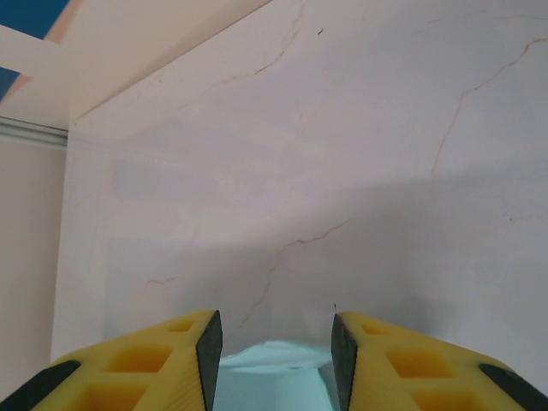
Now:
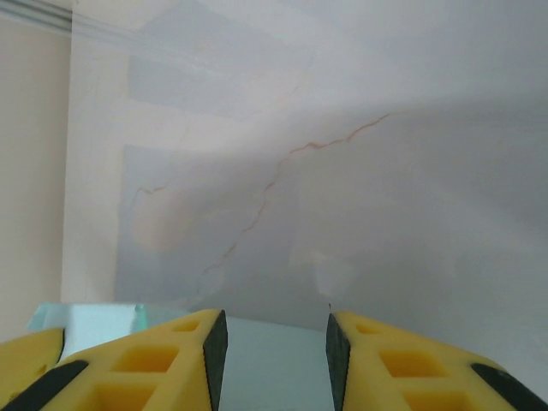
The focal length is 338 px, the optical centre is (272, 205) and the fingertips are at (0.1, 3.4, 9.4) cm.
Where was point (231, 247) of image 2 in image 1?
[245, 318]
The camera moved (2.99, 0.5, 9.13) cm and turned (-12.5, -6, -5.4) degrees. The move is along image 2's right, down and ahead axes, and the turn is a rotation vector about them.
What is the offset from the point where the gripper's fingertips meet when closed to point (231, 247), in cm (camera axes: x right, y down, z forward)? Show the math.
In image 1: (245, 318)
Lens distortion: small
With the camera's turn undone = (245, 318) rotated by (12.5, 6, 5.4) degrees = (274, 239)
Disparity in x = 274 - 231 = 43 px
Pixels from centre = 274 - 272 = 2 px
Depth = (focal length * move right - pixels from centre * move ahead) / disparity = (338 * 2.99 - 2 * 9.13) / 43 = (1010.62 - 18.26) / 43 = 992.36 / 43 = 23.1 cm
Right of the camera = (x - centre x) * depth / focal length = (231 - 272) * 23.1 / 338 = -2.8 cm
Down from the camera = (y - centre y) * depth / focal length = (247 - 205) * 23.1 / 338 = 2.9 cm
Offset = (right, down, depth) - fingertips = (-2.8, 2.9, 23.1) - (0.1, 3.4, 9.4) = (-2.9, -0.5, 13.7) cm
Between the fingers? no
